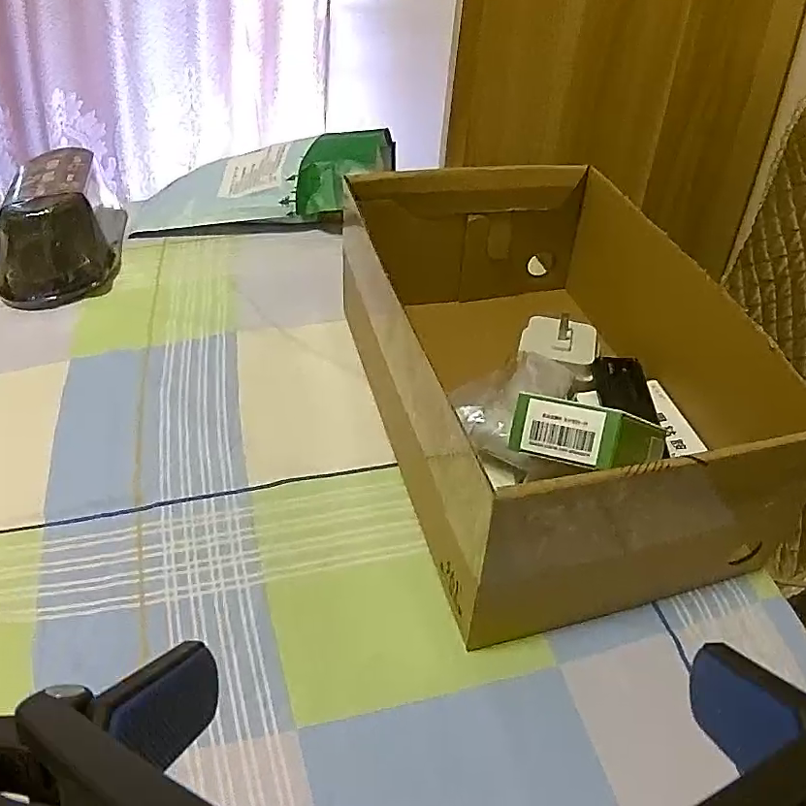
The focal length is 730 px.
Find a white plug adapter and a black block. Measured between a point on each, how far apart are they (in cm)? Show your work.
White plug adapter: at (561, 339), depth ~ 54.4 cm
Black block: at (630, 385), depth ~ 51.0 cm
Gap in the image plane ~ 6.0 cm
Depth gap = 54.4 - 51.0 = 3.4 cm
Distance = sqrt(gap in the image plane**2 + depth gap**2) = sqrt(6.0**2 + 3.4**2) = 6.9 cm
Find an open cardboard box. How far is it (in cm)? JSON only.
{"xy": [667, 524], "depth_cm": 36.0}
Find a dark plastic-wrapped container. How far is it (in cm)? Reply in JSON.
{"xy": [56, 238], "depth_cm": 55.0}
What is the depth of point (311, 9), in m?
1.262
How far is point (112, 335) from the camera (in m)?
0.554
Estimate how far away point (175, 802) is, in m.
0.067
